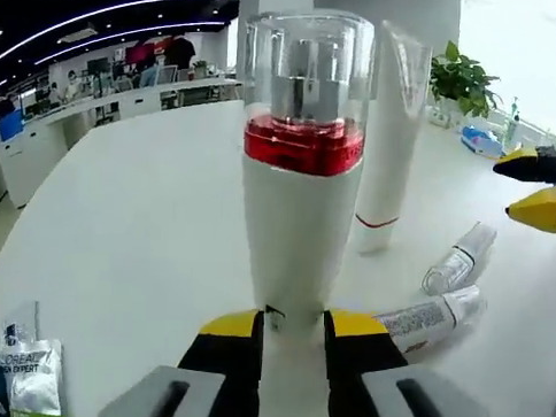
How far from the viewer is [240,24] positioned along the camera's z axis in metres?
2.211

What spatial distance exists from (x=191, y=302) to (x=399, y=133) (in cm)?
19.3

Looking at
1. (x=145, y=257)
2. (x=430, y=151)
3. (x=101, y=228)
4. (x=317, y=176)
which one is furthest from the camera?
(x=430, y=151)

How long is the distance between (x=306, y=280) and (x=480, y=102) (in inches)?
39.98

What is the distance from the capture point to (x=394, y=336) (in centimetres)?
11.2

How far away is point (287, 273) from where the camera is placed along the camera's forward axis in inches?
3.72

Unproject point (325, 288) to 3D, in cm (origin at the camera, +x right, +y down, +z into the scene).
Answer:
(2.1, 3.7, 10.5)

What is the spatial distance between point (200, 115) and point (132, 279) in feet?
2.110

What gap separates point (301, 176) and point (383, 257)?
168 millimetres

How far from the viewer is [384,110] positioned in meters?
0.141

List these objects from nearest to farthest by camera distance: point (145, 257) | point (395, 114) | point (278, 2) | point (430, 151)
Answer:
point (395, 114), point (145, 257), point (430, 151), point (278, 2)

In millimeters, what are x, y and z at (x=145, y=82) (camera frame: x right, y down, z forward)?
(-1840, -1693, 2622)

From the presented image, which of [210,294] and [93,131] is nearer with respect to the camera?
[210,294]

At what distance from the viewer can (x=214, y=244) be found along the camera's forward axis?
21.8 cm

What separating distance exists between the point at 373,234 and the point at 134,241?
0.750 feet

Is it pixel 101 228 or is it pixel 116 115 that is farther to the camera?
pixel 116 115

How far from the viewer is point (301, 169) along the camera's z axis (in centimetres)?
7.0

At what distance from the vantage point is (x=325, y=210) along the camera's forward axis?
0.078 meters

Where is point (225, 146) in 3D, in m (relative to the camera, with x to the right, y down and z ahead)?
(-0.099, -0.116, 0.440)

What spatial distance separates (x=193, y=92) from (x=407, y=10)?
2.617m

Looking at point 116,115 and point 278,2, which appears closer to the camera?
point 278,2

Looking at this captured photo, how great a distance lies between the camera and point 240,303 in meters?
0.165

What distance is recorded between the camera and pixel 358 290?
174 millimetres
